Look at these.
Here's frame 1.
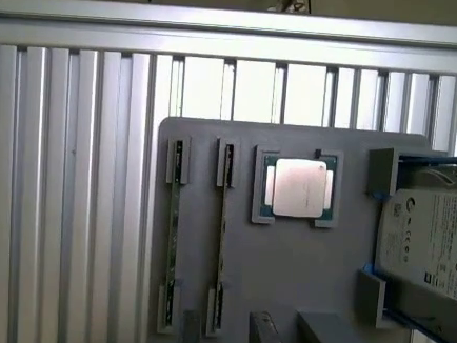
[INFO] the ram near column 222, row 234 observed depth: 12.4 inches
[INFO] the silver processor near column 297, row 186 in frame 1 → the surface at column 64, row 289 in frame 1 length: 7.8 inches
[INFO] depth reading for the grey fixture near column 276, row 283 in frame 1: 12.6 inches
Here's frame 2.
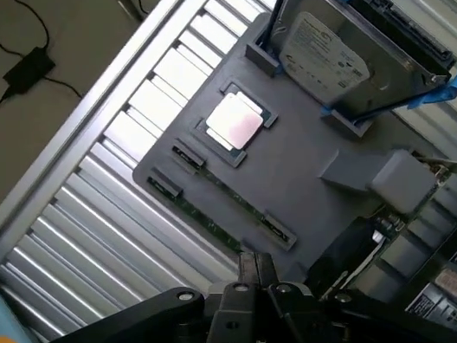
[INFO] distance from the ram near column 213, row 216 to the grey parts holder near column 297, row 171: 3.6 inches
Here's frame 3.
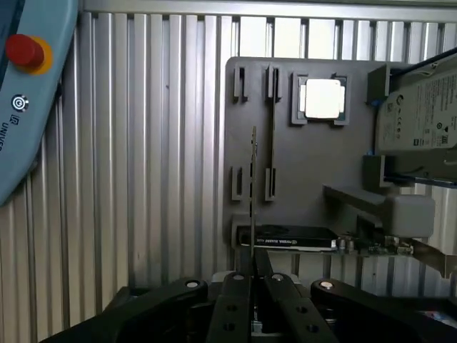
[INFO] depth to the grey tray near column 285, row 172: 12.7 inches
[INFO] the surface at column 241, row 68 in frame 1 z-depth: 12.9 inches
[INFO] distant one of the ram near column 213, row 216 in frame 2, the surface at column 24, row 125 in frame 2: the surface at column 24, row 125 in frame 2
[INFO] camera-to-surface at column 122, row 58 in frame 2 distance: 13.0 inches
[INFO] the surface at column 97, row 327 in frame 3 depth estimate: 3.0 inches
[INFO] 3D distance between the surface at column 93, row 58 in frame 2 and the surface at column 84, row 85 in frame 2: 3.9 inches
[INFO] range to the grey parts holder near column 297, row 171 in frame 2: 12.9 inches
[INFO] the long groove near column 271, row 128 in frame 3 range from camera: 12.6 inches
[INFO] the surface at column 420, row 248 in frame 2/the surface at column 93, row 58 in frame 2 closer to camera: the surface at column 420, row 248 in frame 2
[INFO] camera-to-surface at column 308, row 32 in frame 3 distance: 12.7 inches
